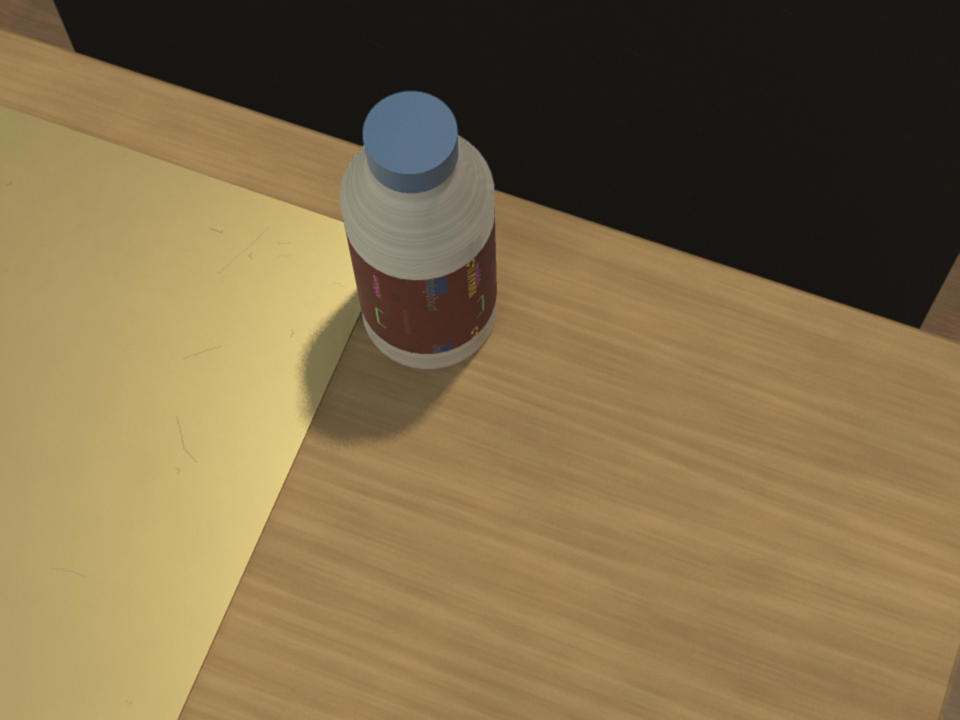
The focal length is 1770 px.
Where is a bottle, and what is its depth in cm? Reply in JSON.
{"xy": [421, 233], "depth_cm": 58.1}
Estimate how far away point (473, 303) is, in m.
0.637
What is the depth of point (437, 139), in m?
0.560
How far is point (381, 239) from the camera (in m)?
0.586
